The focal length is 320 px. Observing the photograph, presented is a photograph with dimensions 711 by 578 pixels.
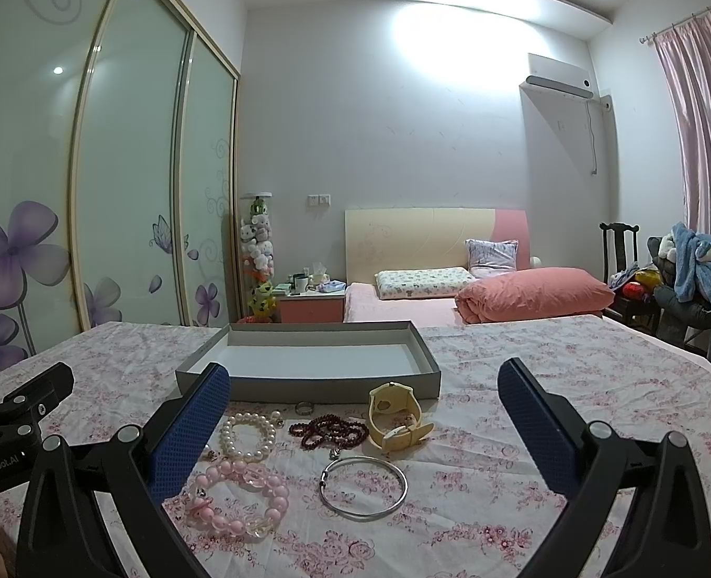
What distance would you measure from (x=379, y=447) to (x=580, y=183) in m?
3.095

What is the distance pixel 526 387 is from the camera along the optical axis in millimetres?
83

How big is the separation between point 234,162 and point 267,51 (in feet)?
3.474

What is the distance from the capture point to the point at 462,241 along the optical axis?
7.700 ft

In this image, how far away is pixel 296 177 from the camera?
235.3cm

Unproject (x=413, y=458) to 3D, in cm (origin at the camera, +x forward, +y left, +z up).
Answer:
(25.8, -5.0, -15.3)

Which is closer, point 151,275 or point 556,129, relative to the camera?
point 151,275

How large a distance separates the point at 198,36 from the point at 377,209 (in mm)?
1800

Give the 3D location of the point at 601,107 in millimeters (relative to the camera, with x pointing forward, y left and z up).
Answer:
(2173, -2512, 1809)

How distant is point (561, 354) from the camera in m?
0.432

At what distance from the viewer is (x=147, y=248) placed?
1.325 metres

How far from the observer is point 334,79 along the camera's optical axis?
86.80 inches

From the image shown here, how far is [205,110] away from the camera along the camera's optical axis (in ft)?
5.716

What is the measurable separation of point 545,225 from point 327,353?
2595 mm

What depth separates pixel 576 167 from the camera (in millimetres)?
2300

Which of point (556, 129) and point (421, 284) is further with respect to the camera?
point (556, 129)

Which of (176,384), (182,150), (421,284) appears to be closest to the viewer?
(176,384)
